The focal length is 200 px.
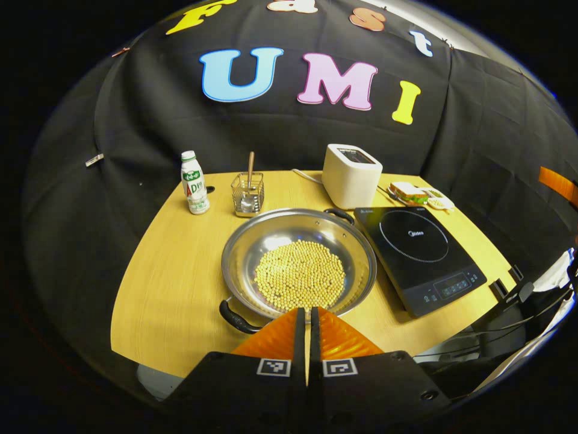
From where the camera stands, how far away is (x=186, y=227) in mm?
489

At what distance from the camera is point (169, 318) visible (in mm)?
266

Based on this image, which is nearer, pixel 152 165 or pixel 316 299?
pixel 316 299

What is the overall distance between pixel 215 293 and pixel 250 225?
173 mm

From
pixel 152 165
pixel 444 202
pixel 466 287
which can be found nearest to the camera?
pixel 466 287

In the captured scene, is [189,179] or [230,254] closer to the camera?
[230,254]

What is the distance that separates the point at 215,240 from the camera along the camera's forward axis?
45.4 cm

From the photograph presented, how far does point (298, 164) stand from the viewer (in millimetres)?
917

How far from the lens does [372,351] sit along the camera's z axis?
70mm

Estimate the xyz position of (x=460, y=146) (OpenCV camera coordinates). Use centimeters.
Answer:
(111.3, -55.9, 82.3)

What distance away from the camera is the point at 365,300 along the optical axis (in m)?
0.315

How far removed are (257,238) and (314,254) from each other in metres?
0.124

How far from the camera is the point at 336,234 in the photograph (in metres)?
0.402

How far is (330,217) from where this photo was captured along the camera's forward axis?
0.408 m

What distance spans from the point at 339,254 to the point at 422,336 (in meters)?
0.269

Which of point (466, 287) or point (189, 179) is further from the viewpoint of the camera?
point (189, 179)

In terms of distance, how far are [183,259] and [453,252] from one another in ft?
2.088

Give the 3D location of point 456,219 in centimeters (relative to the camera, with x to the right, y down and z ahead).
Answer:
(63.1, 0.7, 53.9)

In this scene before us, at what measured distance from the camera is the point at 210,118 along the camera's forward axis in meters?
0.678

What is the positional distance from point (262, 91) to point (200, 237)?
0.671m

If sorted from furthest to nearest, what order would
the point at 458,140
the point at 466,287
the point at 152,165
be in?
the point at 458,140
the point at 152,165
the point at 466,287

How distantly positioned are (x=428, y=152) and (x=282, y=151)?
0.922 meters

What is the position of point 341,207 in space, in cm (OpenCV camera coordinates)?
(15.7, -3.5, 57.8)
